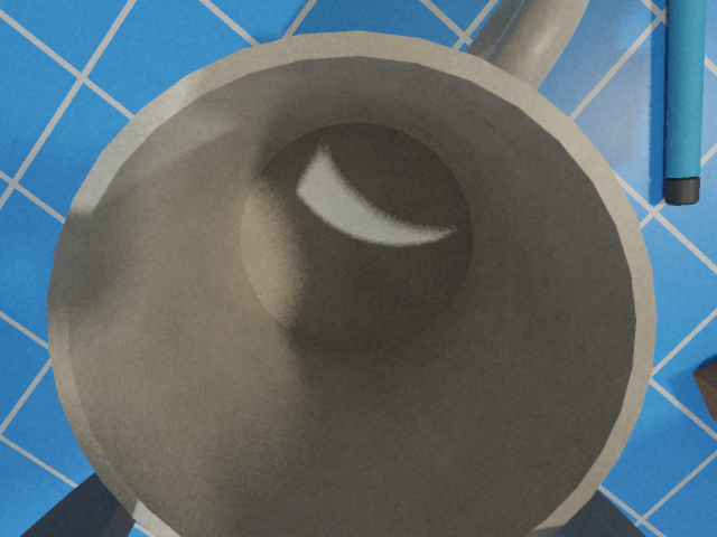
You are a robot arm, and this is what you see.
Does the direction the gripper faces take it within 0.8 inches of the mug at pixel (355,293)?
yes

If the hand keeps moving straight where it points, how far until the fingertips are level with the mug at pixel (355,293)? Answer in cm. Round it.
approximately 8 centimeters

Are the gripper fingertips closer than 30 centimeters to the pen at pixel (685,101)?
yes

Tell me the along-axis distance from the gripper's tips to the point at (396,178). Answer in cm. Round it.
approximately 8 centimeters

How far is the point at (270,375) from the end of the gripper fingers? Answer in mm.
approximately 50 millimeters

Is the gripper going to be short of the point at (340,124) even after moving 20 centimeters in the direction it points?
no

